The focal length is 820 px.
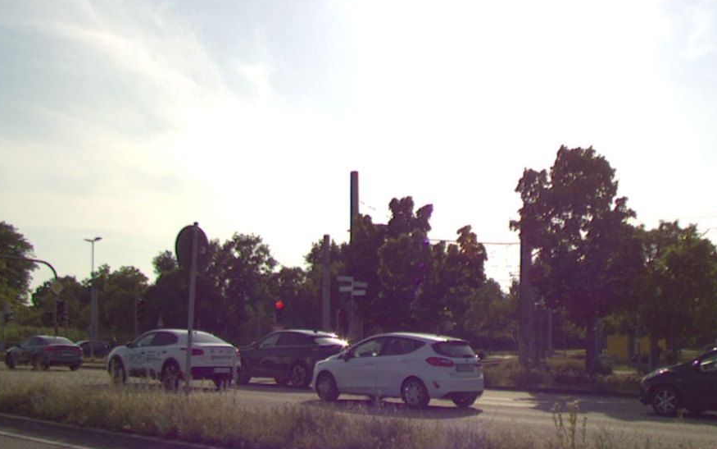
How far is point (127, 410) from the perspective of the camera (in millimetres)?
10459

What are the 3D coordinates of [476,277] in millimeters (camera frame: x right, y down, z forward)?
(4361, 1903, 29846)

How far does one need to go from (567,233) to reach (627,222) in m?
2.58

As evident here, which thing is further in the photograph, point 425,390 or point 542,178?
point 542,178

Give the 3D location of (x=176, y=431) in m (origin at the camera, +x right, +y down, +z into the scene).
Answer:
(-2.09, 2.32, 9.39)

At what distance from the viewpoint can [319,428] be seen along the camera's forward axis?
8.19 meters

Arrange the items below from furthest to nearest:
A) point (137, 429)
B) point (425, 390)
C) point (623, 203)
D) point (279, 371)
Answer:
point (623, 203), point (279, 371), point (425, 390), point (137, 429)

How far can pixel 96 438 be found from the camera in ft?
33.3

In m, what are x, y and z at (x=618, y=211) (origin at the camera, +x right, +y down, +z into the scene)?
(9.06, -0.45, 28.18)

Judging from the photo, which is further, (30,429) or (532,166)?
(532,166)

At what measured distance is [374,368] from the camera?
1614cm

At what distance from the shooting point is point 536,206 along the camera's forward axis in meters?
30.0

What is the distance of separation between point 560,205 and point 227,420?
21694mm

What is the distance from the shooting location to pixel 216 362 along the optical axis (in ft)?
66.9

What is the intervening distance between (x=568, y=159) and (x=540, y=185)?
1582mm

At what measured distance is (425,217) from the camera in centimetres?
3951

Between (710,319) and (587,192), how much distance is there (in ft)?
24.6

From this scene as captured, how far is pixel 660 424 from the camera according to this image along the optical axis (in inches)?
504

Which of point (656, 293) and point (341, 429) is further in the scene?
point (656, 293)

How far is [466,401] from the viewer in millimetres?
16186

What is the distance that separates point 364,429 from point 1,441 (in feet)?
16.7

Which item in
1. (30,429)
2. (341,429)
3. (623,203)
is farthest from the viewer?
(623,203)

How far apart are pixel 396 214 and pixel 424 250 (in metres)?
11.6
